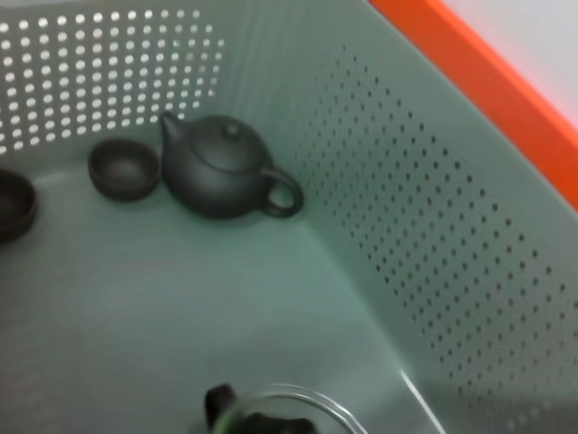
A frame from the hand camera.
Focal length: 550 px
Q: Checking: how far is the dark teapot at x=221, y=174 from my camera right now?
A: 372 mm
Q: Could you work out the distance between the dark teapot at x=221, y=174 and the spot at pixel x=60, y=212?
A: 111 mm
Q: Is the separation between the spot at pixel x=135, y=197 and the camera under 190 mm?
A: no
Q: Estimate the camera's range to the spot at pixel x=60, y=212.
A: 372 mm
Q: Check which of the spot at pixel x=210, y=267 and the spot at pixel x=495, y=271 is farther from the camera.
A: the spot at pixel x=210, y=267
Q: What's the spatial distance between the spot at pixel x=377, y=103 and the spot at pixel x=495, y=271?
A: 122 mm
Q: Has the spot at pixel x=377, y=103 got more than 600 mm of space between it and the camera?
A: no
Q: Need depth of the spot at pixel x=396, y=322 from the camera.
A: 381 mm
